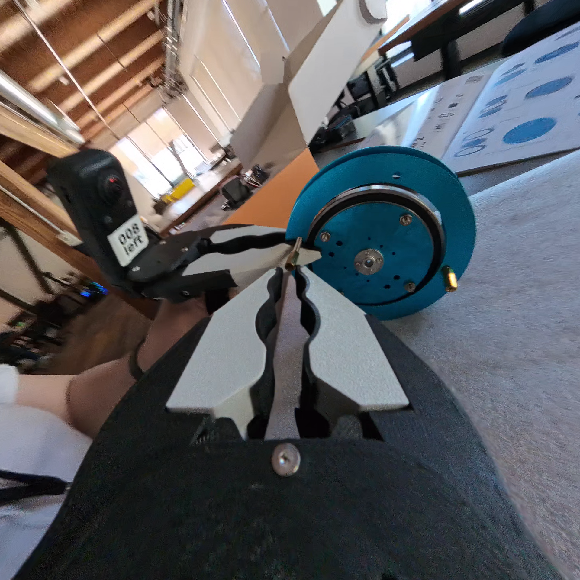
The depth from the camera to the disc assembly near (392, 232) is 155 mm.
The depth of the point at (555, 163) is 203 mm.
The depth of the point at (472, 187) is 247 mm.
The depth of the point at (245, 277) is 172 mm.
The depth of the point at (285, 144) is 485 mm.
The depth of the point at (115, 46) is 4257 mm.
